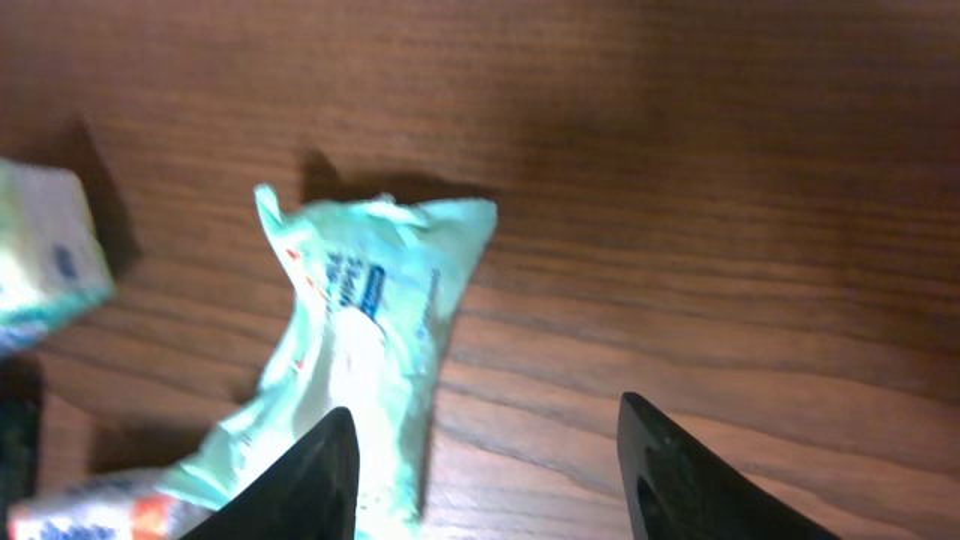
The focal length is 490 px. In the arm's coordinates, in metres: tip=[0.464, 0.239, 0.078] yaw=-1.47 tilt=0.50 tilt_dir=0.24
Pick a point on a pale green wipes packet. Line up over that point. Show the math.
Pale green wipes packet: pixel (54, 275)
Spot straight below the gripper: (494, 379)
Offset right in the image ≈ -0.143 m
Offset up in the image ≈ 0.036 m
Image right, in the arm's axes = (cos(yaw), sin(yaw)) = (cos(-1.47), sin(-1.47)) = (0.101, -0.995)
Image up, in the arm's axes = (-sin(yaw), cos(yaw)) = (0.995, 0.101)
Move = offset right · image right + offset up · image up = -0.143 · (0.101, -0.995) + 0.036 · (0.995, 0.101) = (0.021, 0.146) m
Goal = tip + move = (0.464, 0.239) + (0.021, 0.146) = (0.485, 0.385) m
Length of the move = √(0.021² + 0.146²) = 0.148 m
Lined up before the move (within 0.02 m)? 0.148 ≥ 0.02, so no
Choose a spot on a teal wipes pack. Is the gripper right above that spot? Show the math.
Teal wipes pack: pixel (378, 255)
Spot straight below the gripper: (494, 379)
Offset right in the image ≈ -0.034 m
Offset up in the image ≈ 0.042 m
Image right, in the arm's axes = (cos(yaw), sin(yaw)) = (cos(-1.47), sin(-1.47)) = (0.101, -0.995)
Image up, in the arm's axes = (-sin(yaw), cos(yaw)) = (0.995, 0.101)
Move = offset right · image right + offset up · image up = -0.034 · (0.101, -0.995) + 0.042 · (0.995, 0.101) = (0.038, 0.038) m
Goal = tip + move = (0.464, 0.239) + (0.038, 0.038) = (0.502, 0.277) m
Length of the move = √(0.038² + 0.038²) = 0.054 m
Lined up (within 0.02 m)? 0.054 ≥ 0.02, so no
